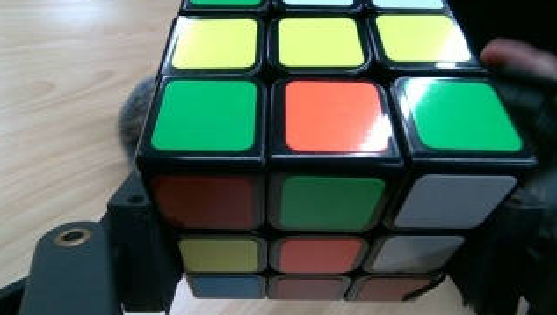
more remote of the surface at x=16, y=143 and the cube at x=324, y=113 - The surface at x=16, y=143.
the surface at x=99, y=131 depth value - 245 mm.
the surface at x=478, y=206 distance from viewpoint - 71 mm.
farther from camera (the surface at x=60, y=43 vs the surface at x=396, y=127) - The surface at x=60, y=43.
